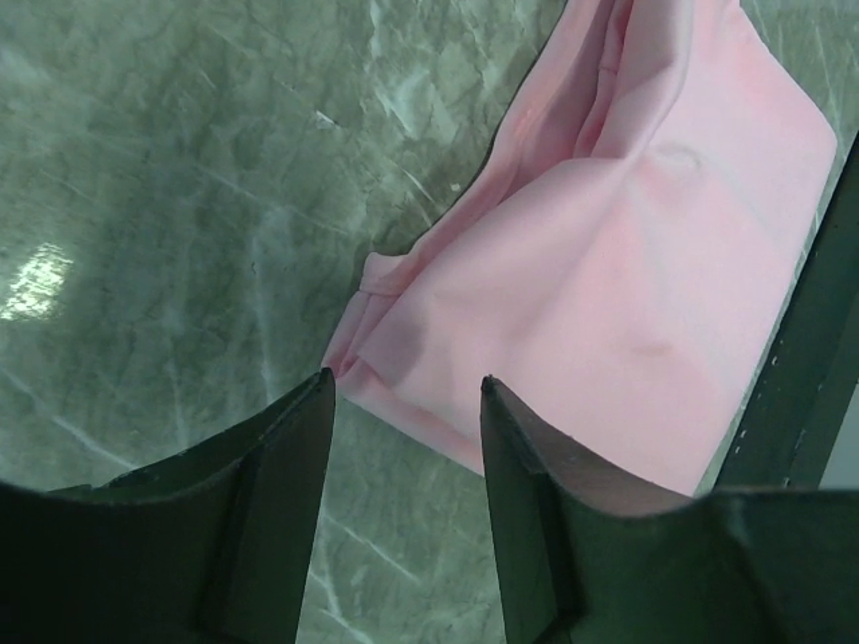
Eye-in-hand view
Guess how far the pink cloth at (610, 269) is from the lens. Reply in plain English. The camera is 0.205 meters from the pink cloth at (610, 269).
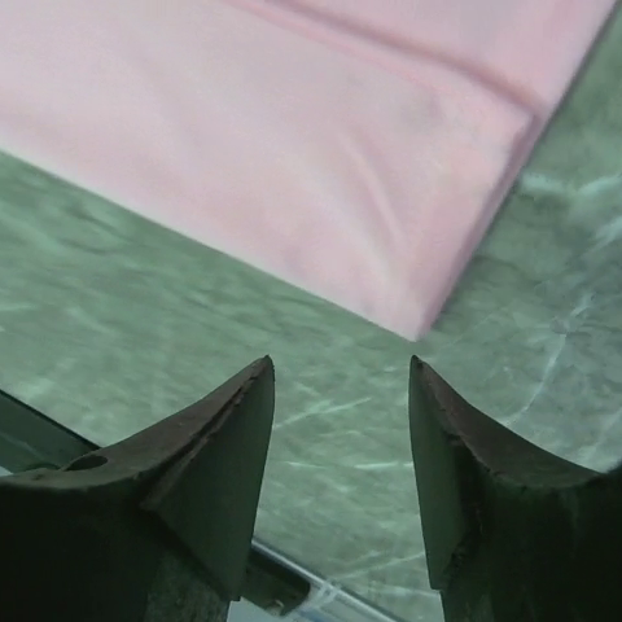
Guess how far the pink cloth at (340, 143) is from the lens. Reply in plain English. The camera is 0.174 meters from the pink cloth at (340, 143).
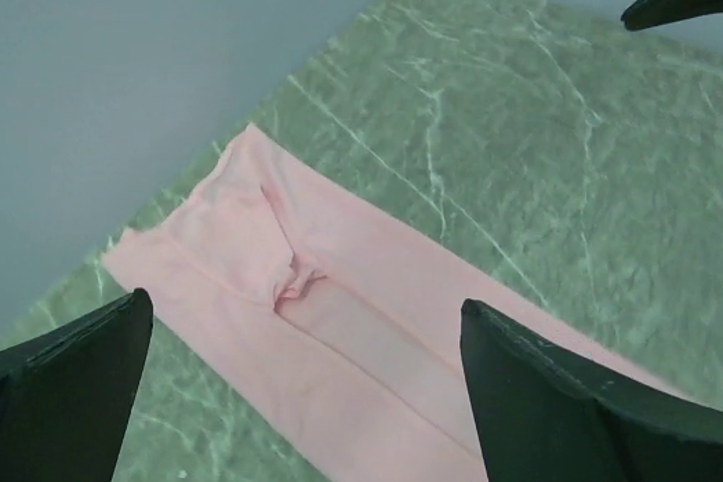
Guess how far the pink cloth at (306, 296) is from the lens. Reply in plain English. The camera is 0.568 meters from the pink cloth at (306, 296).
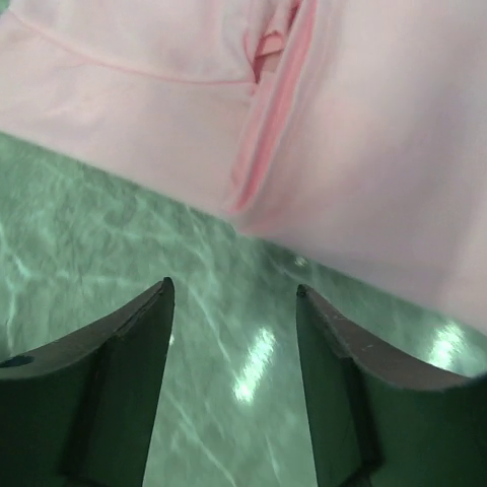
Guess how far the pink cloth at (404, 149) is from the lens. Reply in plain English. The camera is 0.229 meters from the pink cloth at (404, 149).
